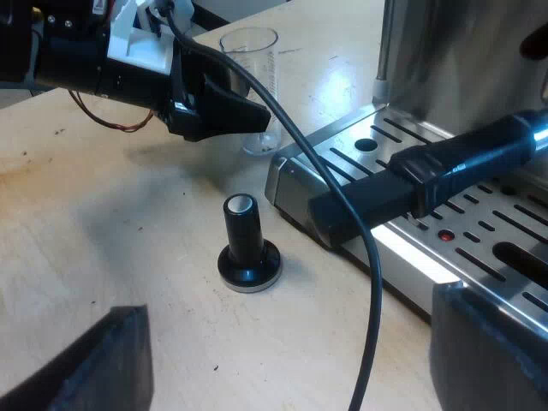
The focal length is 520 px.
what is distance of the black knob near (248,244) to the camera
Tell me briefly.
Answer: 386 mm.
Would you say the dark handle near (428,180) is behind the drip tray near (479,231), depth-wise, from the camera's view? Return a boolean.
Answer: False
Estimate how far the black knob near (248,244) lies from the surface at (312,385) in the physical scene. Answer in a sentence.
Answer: The distance is about 109 mm.
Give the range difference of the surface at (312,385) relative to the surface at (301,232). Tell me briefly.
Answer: Something like -103 mm.
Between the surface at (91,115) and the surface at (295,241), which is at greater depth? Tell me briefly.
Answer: Farther: the surface at (91,115)
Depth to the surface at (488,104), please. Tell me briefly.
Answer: 395 mm from the camera.
